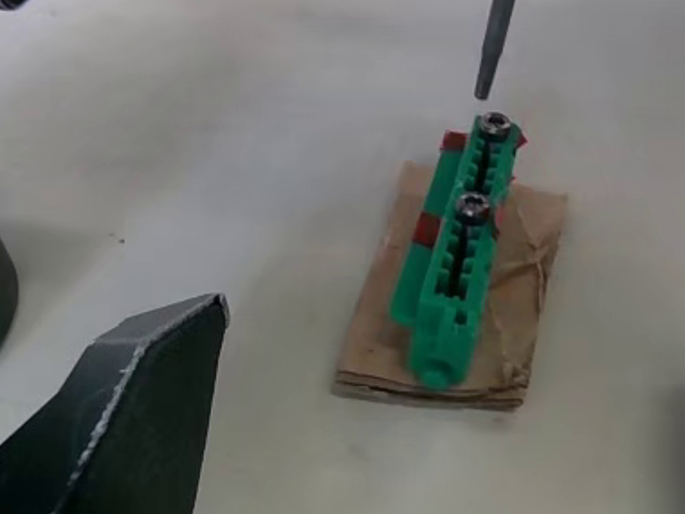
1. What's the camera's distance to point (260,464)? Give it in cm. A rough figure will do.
9 centimetres.
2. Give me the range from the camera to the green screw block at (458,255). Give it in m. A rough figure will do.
The depth is 0.10 metres.
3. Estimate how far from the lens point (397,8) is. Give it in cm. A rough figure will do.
It's about 18 centimetres away.
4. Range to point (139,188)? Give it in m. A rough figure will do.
About 0.13 metres from the camera.
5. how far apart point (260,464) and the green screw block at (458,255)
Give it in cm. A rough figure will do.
About 4 centimetres apart.
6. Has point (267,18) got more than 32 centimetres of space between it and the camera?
nope
